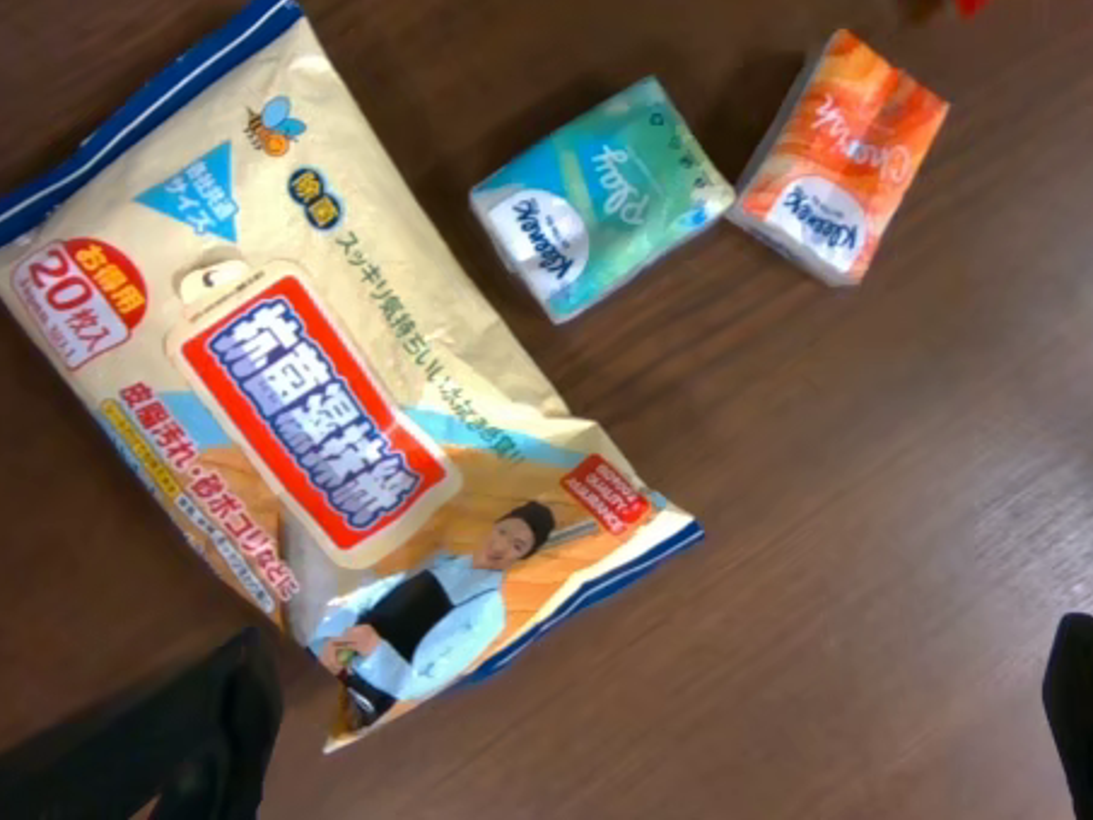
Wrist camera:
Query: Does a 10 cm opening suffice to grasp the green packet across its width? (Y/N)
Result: Y
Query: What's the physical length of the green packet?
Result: 7.5 cm
